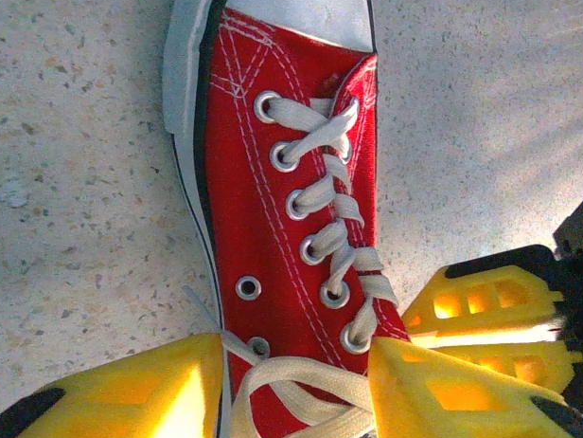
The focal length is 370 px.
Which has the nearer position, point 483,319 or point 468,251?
point 483,319

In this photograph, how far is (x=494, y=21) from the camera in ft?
0.94

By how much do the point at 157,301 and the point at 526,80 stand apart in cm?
36.5

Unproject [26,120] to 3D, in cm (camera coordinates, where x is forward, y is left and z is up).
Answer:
(10.9, 8.0, 2.9)

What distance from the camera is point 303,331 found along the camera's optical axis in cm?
11.8

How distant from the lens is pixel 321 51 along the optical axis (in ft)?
0.41

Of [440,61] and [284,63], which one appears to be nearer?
[284,63]

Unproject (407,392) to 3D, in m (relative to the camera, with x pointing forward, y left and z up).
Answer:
(0.064, -0.020, -0.030)

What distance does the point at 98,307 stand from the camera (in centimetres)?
12.5

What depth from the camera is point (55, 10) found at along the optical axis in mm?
112

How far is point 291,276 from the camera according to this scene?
0.384ft

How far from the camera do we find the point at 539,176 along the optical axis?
37.0 cm

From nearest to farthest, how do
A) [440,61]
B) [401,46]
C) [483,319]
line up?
[483,319], [401,46], [440,61]

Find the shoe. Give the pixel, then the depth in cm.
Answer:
[273, 182], 11.6 cm

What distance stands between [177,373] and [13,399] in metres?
0.08

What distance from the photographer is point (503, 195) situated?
12.58 inches

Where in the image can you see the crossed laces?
(299, 381)

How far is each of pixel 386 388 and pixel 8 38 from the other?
5.39 inches

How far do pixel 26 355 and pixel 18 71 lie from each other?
0.09m
